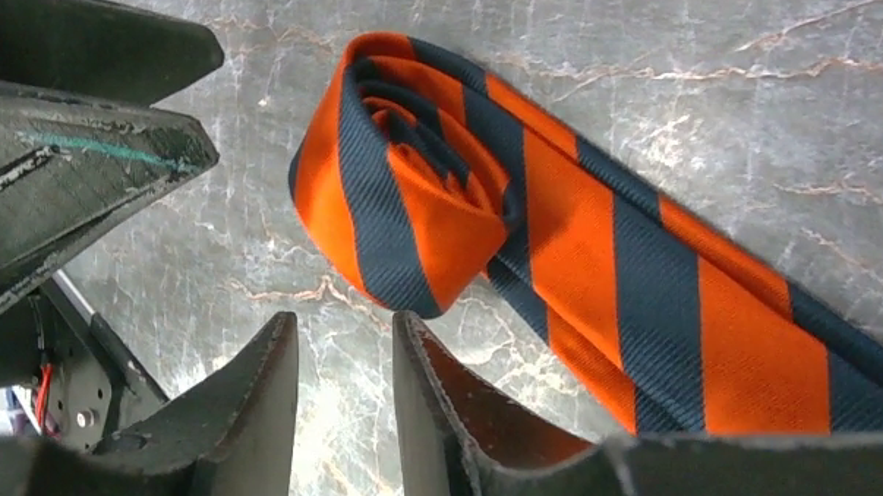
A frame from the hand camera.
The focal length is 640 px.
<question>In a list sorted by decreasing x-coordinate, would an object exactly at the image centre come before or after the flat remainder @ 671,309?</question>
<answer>after</answer>
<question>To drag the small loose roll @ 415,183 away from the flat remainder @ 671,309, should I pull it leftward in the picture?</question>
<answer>yes</answer>
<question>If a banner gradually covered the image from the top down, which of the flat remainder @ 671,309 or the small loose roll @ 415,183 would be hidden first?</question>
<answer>the small loose roll</answer>
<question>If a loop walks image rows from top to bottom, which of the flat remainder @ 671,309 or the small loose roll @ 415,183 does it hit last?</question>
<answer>the flat remainder</answer>
